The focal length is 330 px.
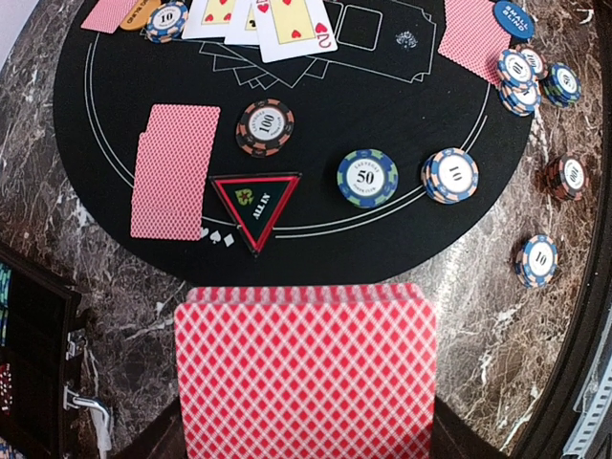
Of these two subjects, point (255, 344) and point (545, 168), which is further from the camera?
point (545, 168)

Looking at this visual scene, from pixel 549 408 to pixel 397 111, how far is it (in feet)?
1.04

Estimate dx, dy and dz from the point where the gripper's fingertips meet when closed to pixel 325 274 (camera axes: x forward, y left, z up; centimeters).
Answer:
(14.5, -1.8, 2.2)

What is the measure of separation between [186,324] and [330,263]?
17.2 centimetres

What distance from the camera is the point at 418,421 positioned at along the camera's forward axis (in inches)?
2.61

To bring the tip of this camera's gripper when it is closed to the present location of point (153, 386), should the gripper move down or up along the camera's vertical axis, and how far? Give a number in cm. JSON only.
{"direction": "down", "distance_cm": 8.1}

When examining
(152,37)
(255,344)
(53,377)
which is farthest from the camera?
(152,37)

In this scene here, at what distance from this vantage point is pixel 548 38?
235mm

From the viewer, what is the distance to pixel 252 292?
7.7 centimetres

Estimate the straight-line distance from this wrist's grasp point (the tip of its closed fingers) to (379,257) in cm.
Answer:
15.8

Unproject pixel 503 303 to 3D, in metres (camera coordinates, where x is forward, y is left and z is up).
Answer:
(0.231, -0.171, -0.060)

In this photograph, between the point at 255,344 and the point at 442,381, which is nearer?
the point at 255,344

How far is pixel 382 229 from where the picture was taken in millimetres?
236

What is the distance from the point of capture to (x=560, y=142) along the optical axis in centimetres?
23.2

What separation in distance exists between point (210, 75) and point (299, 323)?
24.3 cm

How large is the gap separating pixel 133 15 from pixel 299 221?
26.5cm

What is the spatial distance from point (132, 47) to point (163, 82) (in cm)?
6.2

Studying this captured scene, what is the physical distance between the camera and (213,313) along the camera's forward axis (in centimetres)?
7.2

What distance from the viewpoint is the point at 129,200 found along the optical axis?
24.6cm

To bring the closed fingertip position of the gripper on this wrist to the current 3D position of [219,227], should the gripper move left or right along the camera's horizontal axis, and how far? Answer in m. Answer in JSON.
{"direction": "left", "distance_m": 0.061}

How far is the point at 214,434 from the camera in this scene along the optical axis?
68 millimetres

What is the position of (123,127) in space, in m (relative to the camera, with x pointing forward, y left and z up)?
(0.249, 0.151, 0.090)

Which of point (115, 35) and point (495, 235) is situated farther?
point (115, 35)

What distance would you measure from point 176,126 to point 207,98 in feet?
0.11

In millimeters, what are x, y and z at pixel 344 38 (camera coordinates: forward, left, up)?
(242, -40, 162)

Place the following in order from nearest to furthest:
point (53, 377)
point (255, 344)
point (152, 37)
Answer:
1. point (255, 344)
2. point (53, 377)
3. point (152, 37)

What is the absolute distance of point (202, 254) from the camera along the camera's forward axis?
24.2 cm
